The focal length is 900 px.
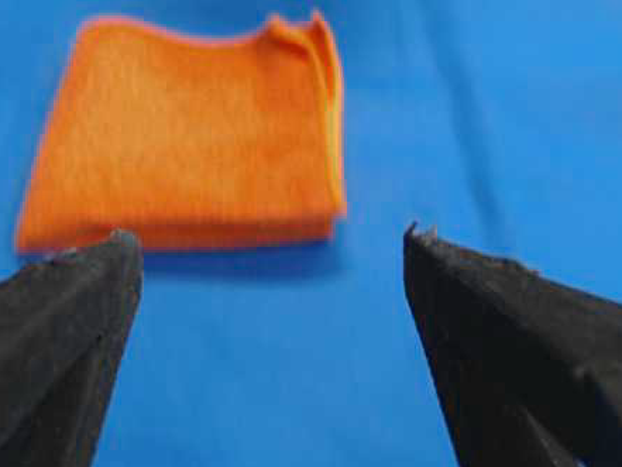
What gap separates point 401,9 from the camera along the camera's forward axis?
1.716ft

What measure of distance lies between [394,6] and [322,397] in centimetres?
26.7

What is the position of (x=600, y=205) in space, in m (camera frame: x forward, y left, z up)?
(0.418, -0.131, 0.013)

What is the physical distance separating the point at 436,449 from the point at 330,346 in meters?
0.06

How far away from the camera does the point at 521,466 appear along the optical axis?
0.12 meters

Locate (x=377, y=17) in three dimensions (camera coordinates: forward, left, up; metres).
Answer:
(0.517, -0.038, 0.124)

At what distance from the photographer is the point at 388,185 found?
1.390 ft

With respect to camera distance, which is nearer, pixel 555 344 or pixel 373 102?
pixel 555 344

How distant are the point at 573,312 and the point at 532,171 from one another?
0.34 meters

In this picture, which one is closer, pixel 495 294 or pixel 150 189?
pixel 495 294

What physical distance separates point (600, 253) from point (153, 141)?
211mm

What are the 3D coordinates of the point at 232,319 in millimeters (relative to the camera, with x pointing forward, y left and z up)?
(370, 33, -36)

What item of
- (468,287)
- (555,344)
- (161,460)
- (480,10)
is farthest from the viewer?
(480,10)

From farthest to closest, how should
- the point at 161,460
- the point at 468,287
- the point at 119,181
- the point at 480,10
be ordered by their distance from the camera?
the point at 480,10, the point at 119,181, the point at 161,460, the point at 468,287

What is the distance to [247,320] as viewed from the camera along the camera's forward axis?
37.0 centimetres

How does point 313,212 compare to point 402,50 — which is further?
point 402,50

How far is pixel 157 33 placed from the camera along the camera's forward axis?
0.49m

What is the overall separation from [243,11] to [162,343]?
236 mm

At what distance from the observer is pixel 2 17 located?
20.23 inches

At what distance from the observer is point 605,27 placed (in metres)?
0.51

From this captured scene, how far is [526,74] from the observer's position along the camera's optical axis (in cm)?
48.3

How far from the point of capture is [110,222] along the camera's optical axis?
0.40 meters

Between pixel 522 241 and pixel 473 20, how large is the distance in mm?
168
